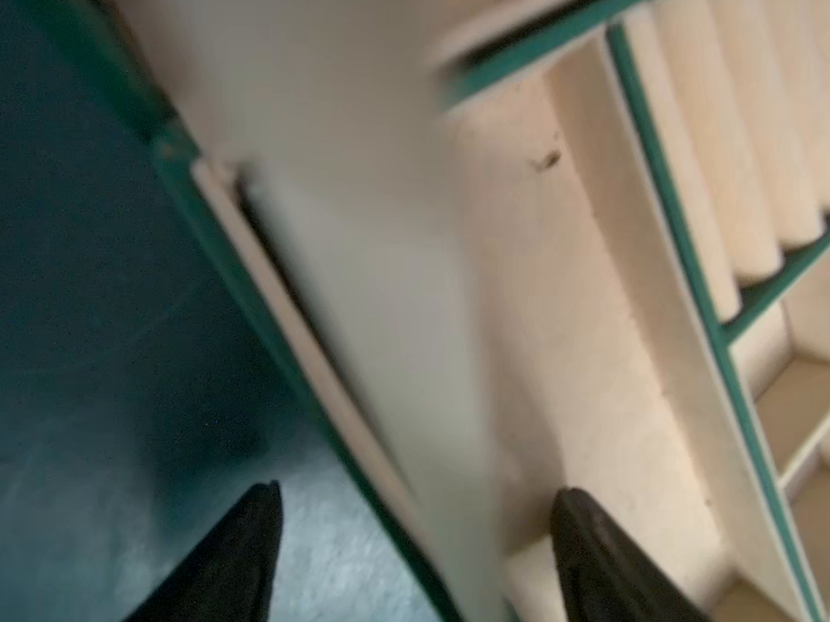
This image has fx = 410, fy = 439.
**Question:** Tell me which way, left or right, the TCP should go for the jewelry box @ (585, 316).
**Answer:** right

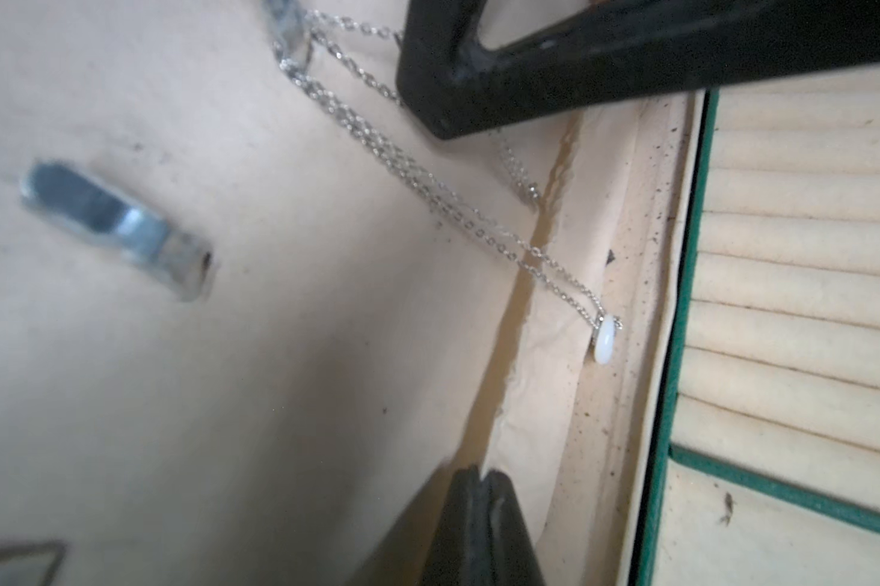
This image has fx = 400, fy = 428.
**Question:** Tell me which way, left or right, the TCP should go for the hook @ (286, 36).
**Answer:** left

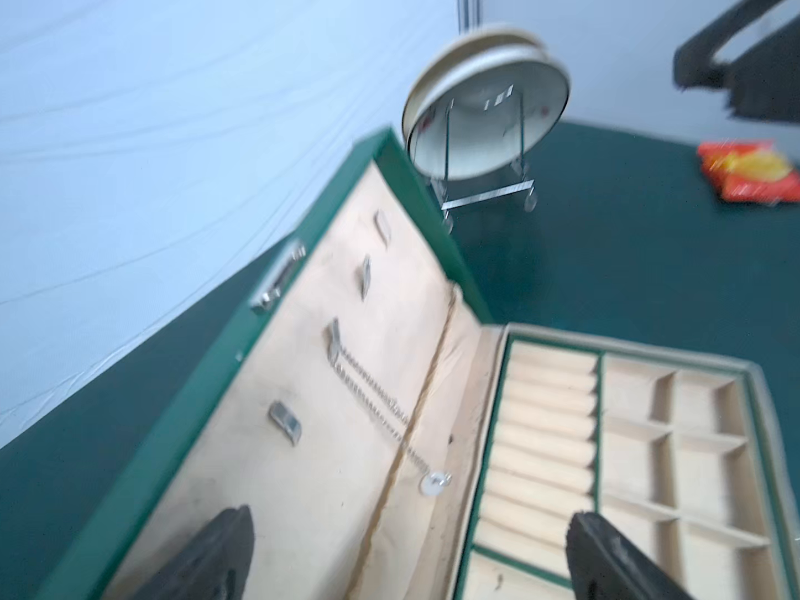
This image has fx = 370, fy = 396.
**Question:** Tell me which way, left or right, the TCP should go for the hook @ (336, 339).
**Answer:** left

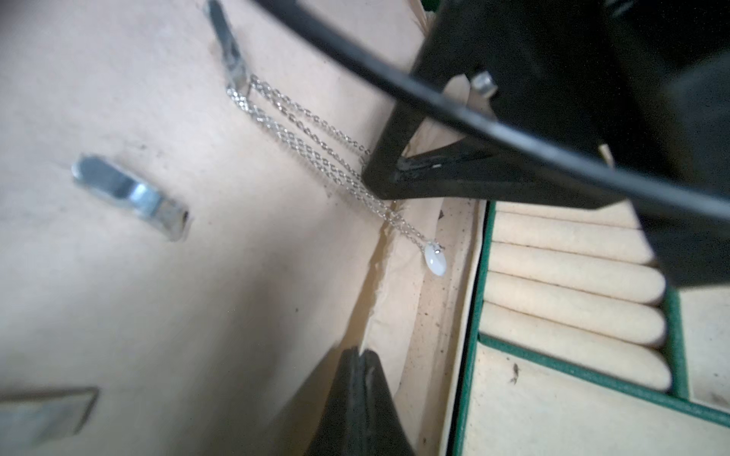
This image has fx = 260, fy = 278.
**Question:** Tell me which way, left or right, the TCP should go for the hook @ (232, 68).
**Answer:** left

